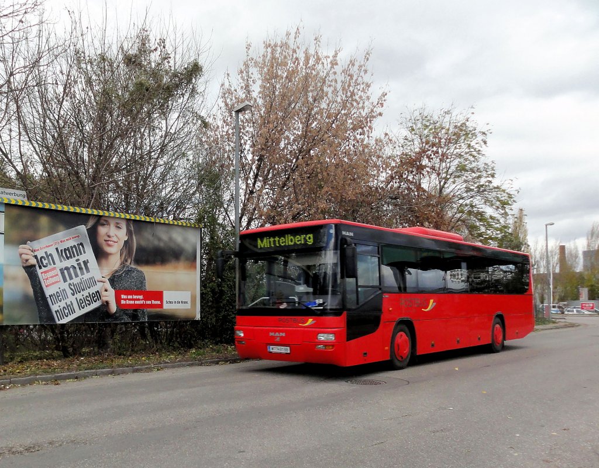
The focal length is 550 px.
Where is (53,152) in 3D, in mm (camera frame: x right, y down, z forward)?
(-6728, -2216, 15000)

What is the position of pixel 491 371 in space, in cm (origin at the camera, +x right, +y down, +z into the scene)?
(404, 289, 1152)

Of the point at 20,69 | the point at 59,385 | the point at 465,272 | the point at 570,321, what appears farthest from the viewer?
the point at 570,321

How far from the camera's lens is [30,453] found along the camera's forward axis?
5371 mm

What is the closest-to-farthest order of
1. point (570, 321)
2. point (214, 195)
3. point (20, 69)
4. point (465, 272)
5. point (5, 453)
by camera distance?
1. point (5, 453)
2. point (20, 69)
3. point (465, 272)
4. point (214, 195)
5. point (570, 321)

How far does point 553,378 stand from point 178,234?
9548mm

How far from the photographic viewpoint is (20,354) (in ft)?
40.8

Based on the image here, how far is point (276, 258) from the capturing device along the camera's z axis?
36.2ft

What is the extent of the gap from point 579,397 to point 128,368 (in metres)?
8.64

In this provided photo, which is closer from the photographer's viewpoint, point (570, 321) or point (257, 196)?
point (257, 196)

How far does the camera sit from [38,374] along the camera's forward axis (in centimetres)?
1056

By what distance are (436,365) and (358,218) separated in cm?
1020

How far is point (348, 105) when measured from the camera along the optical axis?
20094 millimetres

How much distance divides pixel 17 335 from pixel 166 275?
145 inches

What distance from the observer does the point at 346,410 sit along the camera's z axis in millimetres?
7484

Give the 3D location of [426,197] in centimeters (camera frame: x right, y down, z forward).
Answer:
(560, -161, 2414)

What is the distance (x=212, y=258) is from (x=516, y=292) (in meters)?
9.53

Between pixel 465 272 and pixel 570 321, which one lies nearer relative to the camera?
pixel 465 272

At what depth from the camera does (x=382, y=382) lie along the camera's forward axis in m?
9.99

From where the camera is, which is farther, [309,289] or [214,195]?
[214,195]

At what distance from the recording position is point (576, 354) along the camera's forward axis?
49.3 feet

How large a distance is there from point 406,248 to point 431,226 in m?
12.3

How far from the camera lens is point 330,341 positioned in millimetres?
9992
